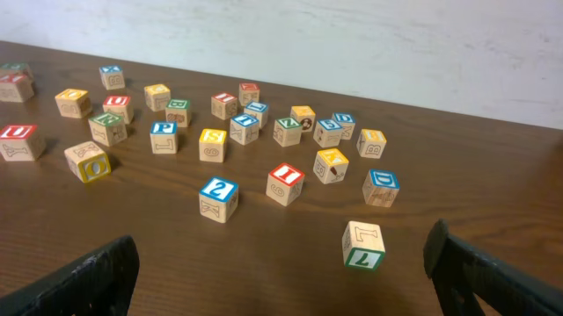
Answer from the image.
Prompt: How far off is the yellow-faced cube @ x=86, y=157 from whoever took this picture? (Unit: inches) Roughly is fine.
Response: Roughly 12 in.

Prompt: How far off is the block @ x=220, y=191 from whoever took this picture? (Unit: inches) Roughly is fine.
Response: Roughly 11 in.

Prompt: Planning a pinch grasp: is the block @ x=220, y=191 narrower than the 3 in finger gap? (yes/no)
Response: Yes

